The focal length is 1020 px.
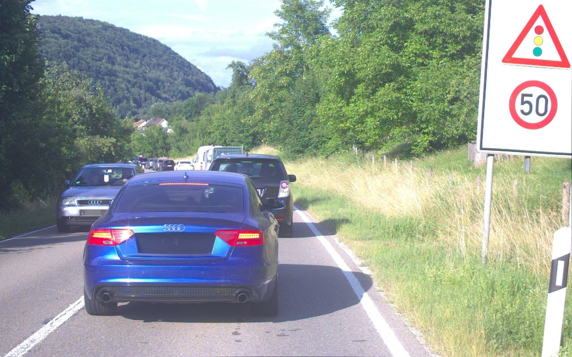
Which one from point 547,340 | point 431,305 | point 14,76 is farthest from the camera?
point 14,76

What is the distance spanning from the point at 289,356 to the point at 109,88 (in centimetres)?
4307

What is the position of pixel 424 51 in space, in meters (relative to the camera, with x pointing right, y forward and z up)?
(6.71, 48.63, 5.82)

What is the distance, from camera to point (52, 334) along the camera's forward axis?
28.6 ft

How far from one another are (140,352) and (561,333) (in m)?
3.23

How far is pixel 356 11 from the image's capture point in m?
47.8

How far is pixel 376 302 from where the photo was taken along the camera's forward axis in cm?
1096

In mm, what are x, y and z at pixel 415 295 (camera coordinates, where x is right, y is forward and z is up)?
(1344, 10427, -1229)

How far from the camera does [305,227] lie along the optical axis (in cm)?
2272

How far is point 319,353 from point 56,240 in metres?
11.6

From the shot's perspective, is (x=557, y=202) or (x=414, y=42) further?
(x=414, y=42)

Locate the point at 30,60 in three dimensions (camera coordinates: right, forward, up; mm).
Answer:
(-5532, 22288, 2492)

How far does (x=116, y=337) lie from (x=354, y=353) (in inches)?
80.1

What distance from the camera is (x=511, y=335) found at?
27.0 ft

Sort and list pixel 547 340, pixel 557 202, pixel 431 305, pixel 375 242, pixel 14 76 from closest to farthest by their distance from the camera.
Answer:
pixel 547 340, pixel 431 305, pixel 375 242, pixel 557 202, pixel 14 76

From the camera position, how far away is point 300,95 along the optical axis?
7596 cm

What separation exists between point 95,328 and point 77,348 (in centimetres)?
78

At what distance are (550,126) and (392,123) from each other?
36158 millimetres

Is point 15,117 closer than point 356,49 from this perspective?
Yes

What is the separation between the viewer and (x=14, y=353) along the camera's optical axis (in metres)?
7.90

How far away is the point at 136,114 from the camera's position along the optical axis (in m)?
57.2

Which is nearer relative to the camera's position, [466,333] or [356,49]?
[466,333]

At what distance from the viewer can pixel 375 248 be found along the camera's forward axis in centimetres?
1674
